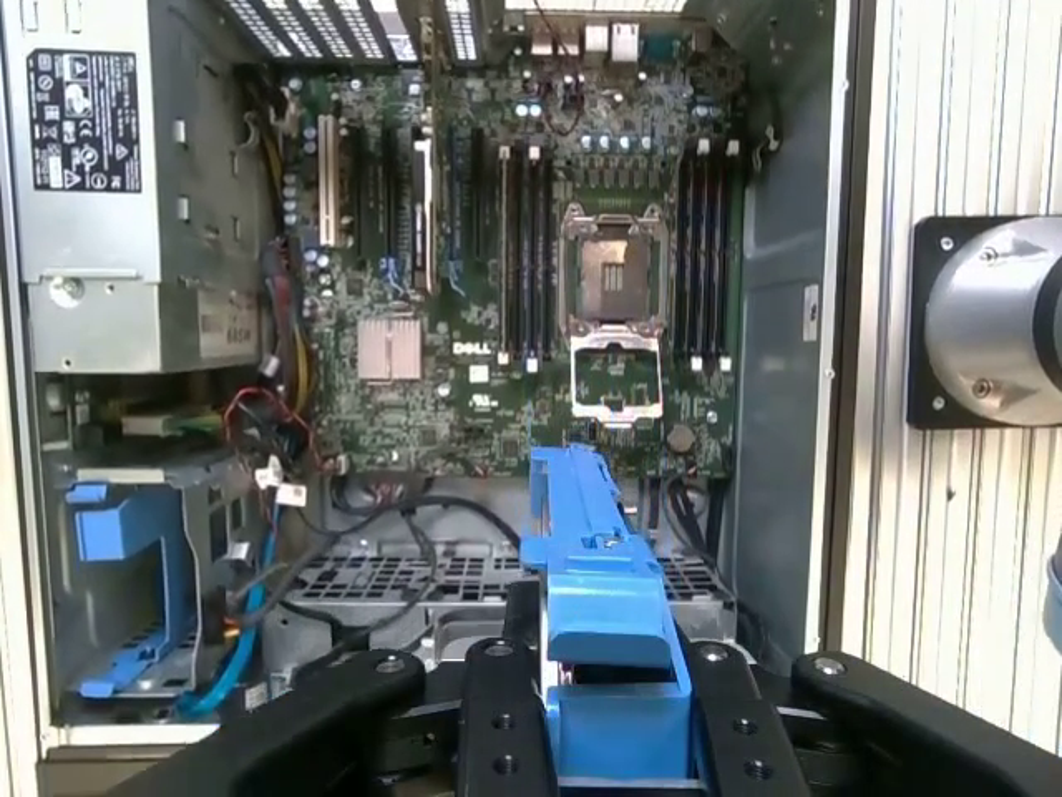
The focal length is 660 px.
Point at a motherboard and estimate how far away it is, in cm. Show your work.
Pixel: (515, 228)
Endpoints: (301, 254), (739, 254)
Size in the image = 739 - 301 = 438 px
True size ≈ 30.9 cm
Depth = focal length · true size / size in the image = 660 · 30.9 / 438 = 46.6 cm
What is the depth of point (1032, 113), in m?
0.492
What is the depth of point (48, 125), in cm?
31.1
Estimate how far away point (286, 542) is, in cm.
44.5
